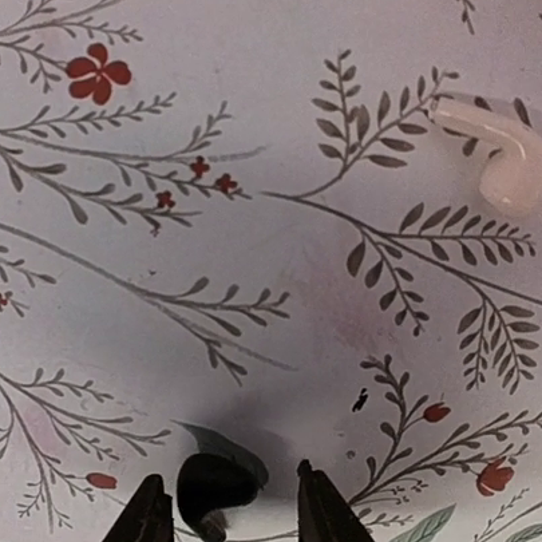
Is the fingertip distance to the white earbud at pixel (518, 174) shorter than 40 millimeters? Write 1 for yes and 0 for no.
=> 0
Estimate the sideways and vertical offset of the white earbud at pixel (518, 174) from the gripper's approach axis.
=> 57 millimeters to the right and 69 millimeters up
